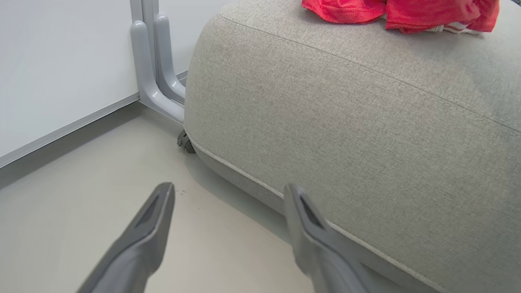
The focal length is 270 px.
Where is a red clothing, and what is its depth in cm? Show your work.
Location: (419, 7)
Opposite edges: (307, 8), (498, 8)
Span in pixels = 498 - 307 = 191 px
Real span: about 20.8 cm
Depth = focal length * real span / span in pixels = 270 * 20.8 / 191 = 29.4 cm
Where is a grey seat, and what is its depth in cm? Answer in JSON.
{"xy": [419, 125], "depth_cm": 28.6}
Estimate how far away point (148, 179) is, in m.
0.576
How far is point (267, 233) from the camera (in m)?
0.523
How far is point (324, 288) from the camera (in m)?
0.072
